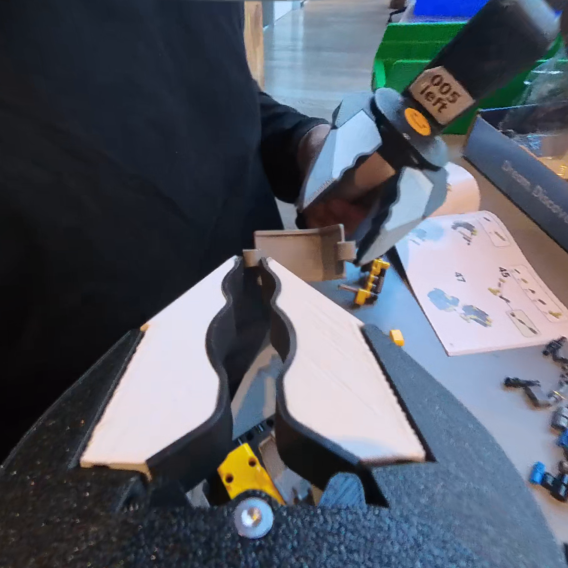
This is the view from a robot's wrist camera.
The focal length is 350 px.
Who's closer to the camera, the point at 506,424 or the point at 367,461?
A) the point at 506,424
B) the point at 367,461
B
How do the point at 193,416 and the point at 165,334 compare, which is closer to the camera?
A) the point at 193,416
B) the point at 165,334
A
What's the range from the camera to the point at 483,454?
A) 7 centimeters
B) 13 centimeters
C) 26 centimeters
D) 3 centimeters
A
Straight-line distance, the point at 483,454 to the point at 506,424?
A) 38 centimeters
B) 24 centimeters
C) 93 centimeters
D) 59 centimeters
B
